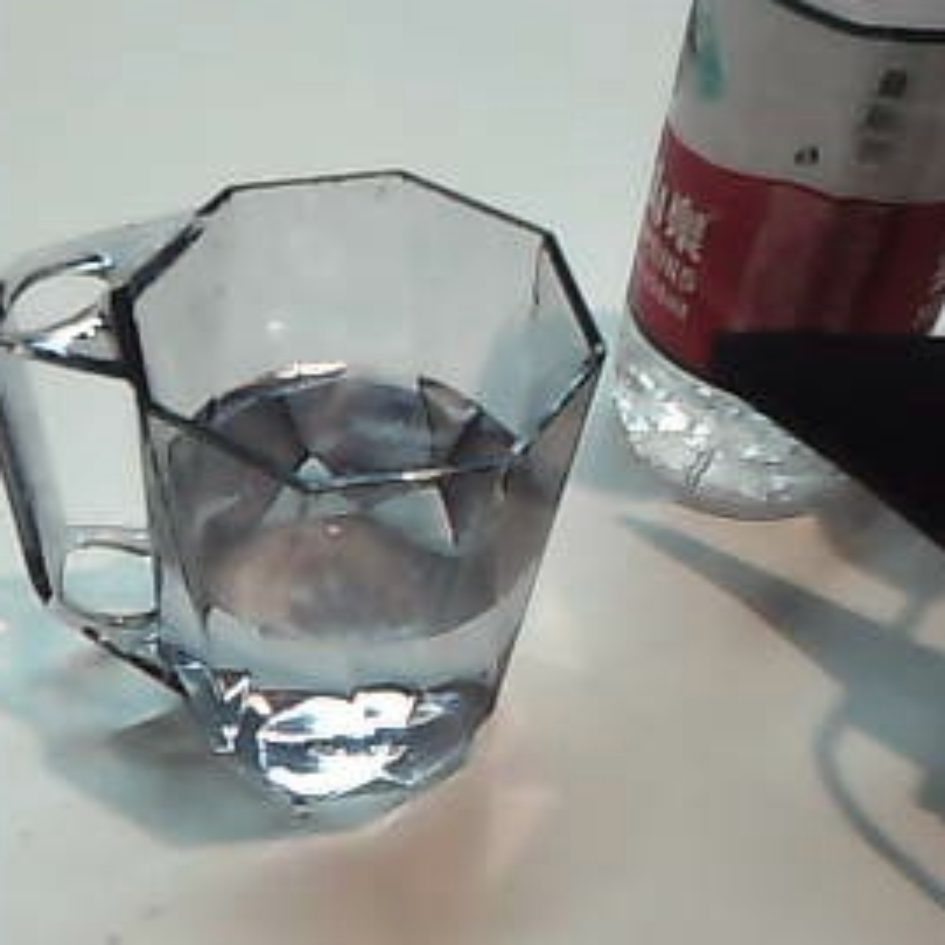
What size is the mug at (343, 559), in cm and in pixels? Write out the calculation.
True span ≈ 12.2 cm
Endpoints: (237, 185), (409, 788)
Apparent span = √((409 − 237)² + (788 − 185)²) = 627 px
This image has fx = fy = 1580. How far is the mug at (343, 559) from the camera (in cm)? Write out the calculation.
Distance from the camera = focal length × true span / apparent span = 1580 × 12.2 / 627 = 30.7 cm
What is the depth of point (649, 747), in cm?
32.8
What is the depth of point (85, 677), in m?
0.336
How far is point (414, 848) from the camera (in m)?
0.310
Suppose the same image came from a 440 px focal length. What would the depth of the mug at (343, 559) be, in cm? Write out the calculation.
Distance from the camera = focal length × true span / apparent span = 440 × 12.2 / 627 = 8.6 cm
